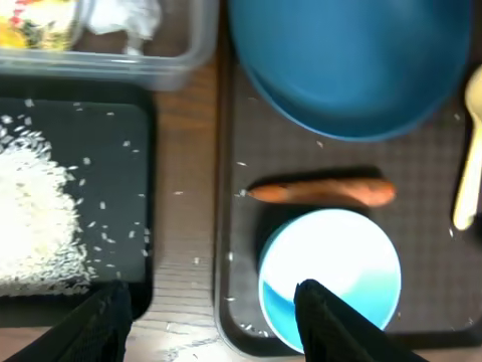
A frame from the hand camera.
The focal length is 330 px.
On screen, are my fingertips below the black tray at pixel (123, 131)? Yes.
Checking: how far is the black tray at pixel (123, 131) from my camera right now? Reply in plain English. The black tray at pixel (123, 131) lies at roughly 28.2 cm from the camera.
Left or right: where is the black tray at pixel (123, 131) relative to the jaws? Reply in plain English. For alignment with the black tray at pixel (123, 131), the direction of travel is left.
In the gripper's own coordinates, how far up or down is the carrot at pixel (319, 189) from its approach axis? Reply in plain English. In the tool frame, the vertical correction needed to align with the carrot at pixel (319, 189) is 6.0 cm down.
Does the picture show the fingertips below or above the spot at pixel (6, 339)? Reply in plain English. The fingertips appear above the spot at pixel (6, 339) in the picture.
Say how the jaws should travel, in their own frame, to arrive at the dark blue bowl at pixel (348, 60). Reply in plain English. The hand-frame displacement from the fingertips to the dark blue bowl at pixel (348, 60) is 13.0 cm right, 4.0 cm up and 25.2 cm forward.
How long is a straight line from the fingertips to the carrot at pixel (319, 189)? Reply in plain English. Measured at the fingertips, my distance to the carrot at pixel (319, 189) is 21.5 cm.
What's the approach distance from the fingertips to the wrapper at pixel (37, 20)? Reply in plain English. Depth-wise, along the approach, the wrapper at pixel (37, 20) lies in front of the fingers by 18.1 cm.
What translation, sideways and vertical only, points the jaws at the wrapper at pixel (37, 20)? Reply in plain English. Aiming the tool tip at the wrapper at pixel (37, 20) without moving forward requires 12.1 cm left and 7.4 cm up.
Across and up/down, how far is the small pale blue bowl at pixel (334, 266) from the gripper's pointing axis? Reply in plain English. The alignment correction needed for the small pale blue bowl at pixel (334, 266) in the tool frame is 11.7 cm right and 13.5 cm down.
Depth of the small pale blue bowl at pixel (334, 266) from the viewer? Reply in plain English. The small pale blue bowl at pixel (334, 266) has a depth from the camera of 30.6 cm.
